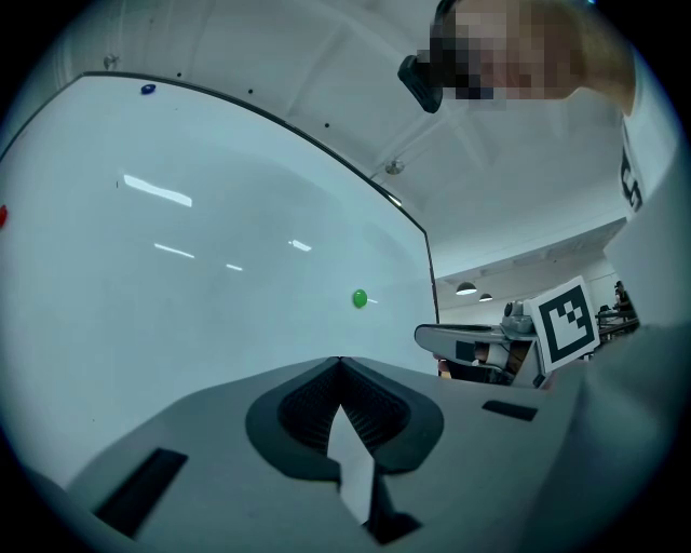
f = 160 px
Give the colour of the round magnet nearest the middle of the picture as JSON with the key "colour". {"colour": "green"}
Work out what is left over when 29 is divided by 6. A remainder of 5
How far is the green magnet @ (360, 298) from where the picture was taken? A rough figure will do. 279 millimeters
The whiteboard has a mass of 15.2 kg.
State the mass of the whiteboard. The whiteboard has a mass of 15.2 kg.
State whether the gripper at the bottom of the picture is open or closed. The gripper is closed.
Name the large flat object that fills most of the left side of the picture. It is a whiteboard.
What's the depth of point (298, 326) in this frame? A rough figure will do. 197 millimeters
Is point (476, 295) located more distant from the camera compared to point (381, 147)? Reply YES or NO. YES
